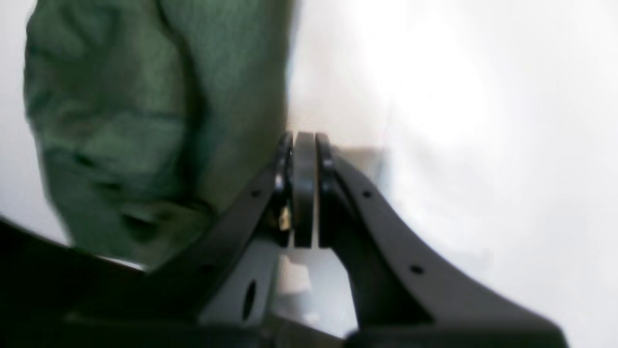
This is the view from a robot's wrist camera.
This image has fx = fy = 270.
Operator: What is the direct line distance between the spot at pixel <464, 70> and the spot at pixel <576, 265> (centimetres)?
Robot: 13.7 centimetres
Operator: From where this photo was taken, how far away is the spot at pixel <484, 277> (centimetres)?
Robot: 17.4 centimetres
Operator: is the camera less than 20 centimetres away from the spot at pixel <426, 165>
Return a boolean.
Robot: true
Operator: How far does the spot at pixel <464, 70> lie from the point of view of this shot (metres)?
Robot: 0.149 metres
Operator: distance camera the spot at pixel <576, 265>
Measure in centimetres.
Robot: 15.9 centimetres
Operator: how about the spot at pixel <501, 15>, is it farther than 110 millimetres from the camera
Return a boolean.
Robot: true
